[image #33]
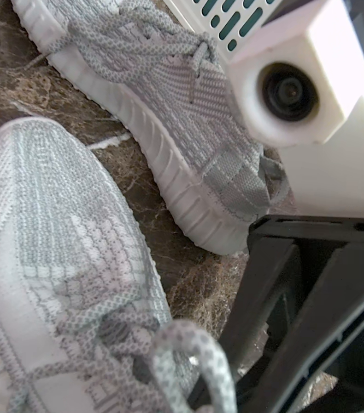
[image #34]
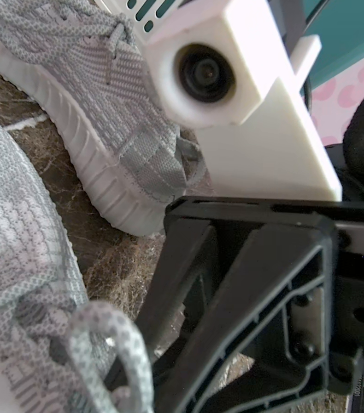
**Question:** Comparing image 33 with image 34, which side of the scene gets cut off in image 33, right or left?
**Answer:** right

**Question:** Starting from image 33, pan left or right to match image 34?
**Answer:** right

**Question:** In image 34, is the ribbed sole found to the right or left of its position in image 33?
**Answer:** left

